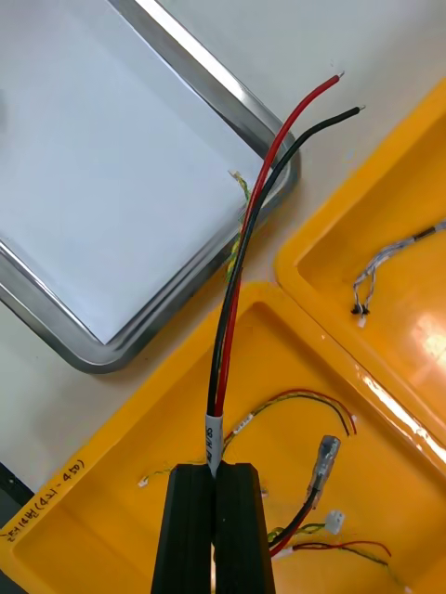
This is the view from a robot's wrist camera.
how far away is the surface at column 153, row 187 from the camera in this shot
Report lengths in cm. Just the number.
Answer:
31.5
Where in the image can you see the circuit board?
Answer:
not found
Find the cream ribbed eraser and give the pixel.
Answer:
cream ribbed eraser not found
